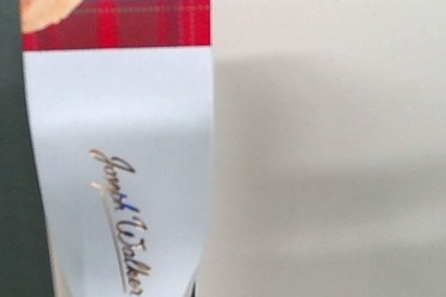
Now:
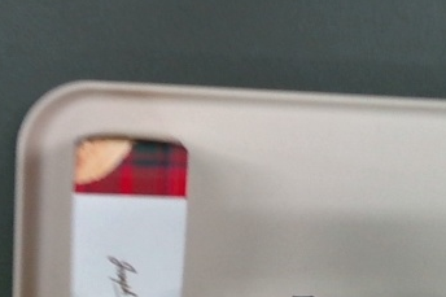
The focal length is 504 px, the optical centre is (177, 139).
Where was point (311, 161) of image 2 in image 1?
[285, 50]
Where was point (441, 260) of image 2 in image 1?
[401, 120]
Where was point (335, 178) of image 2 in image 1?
[306, 62]
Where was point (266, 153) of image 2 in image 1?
[247, 48]
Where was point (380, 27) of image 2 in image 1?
out of view
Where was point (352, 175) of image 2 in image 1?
[320, 58]
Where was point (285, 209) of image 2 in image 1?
[268, 92]
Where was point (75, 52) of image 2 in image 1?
out of view
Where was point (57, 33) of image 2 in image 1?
out of view
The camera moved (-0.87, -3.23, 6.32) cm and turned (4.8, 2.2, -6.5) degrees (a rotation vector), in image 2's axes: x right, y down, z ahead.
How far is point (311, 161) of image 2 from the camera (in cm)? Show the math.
Same point in image 1: (285, 50)
Lens distortion: small
Corrected for the turn = (285, 50) rotated by (-4.8, -2.2, 6.5) degrees = (271, 105)
Shift in y = 105 - 161 = -56 px
Pixels from centre = 105 - 139 = -34 px
Depth = (focal length * move down - pixels from centre * move ahead) / shift = (504 * (-3.23) - (-34) * 6.32) / (-56) = (-1627.92 - (-214.88)) / (-56) = -1413.04 / (-56) = 25.2 cm
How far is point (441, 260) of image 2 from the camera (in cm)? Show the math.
Same point in image 1: (401, 120)
Lens distortion: small
Corrected for the turn = (401, 120) rotated by (-4.8, -2.2, 6.5) degrees = (377, 186)
Shift in y = 186 - 260 = -74 px
Pixels from centre = 186 - 139 = 47 px
Depth = (focal length * move down - pixels from centre * move ahead) / shift = (504 * (-3.23) - 47 * 6.32) / (-74) = (-1627.92 - 297.04) / (-74) = -1924.96 / (-74) = 26.0 cm
